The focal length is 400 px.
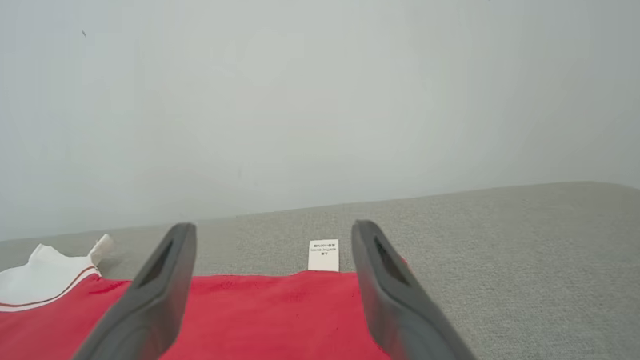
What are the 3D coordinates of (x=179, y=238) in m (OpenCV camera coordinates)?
(-0.037, 0.015, 0.099)

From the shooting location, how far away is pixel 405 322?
0.260 feet

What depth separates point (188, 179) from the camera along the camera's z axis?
2.085 ft

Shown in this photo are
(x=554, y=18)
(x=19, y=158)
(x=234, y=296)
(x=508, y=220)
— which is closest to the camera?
(x=234, y=296)

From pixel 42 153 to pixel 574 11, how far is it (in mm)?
813

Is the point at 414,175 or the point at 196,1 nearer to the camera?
the point at 196,1

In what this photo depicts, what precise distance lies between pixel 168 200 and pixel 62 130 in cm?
20.0

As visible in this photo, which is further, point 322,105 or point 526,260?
point 322,105

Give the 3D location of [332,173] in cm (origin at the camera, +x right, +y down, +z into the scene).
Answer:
(1.8, -1.0, 62.8)

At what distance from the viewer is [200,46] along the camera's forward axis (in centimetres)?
57.1

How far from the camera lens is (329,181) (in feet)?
2.073

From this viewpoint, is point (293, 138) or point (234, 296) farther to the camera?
point (293, 138)

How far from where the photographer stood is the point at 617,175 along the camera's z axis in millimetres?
618

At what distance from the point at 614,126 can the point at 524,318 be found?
1.524 feet

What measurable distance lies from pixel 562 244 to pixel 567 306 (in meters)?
0.088

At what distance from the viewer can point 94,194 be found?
0.647m

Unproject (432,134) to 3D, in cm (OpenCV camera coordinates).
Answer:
(16.4, -6.5, 60.5)

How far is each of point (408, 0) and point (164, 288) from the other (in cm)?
55.3

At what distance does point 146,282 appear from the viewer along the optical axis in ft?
0.277

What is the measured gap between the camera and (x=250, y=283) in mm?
311

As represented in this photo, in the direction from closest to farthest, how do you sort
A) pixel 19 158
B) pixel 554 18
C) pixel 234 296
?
1. pixel 234 296
2. pixel 554 18
3. pixel 19 158

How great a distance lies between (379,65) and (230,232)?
12.58 inches

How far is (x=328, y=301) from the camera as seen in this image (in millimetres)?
288
